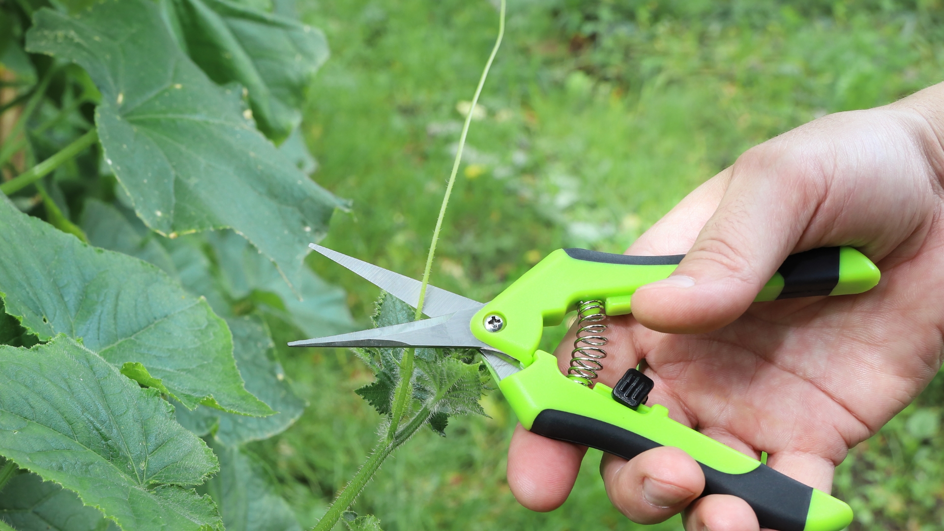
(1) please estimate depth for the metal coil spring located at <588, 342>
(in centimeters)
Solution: 27.7
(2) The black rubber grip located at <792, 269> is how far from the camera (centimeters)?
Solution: 27.8
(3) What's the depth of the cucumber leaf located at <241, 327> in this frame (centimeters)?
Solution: 33.5
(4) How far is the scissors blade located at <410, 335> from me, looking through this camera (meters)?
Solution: 0.246
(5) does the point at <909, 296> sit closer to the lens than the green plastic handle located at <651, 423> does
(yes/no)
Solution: No.
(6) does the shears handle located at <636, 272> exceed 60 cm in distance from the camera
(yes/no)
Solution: No.
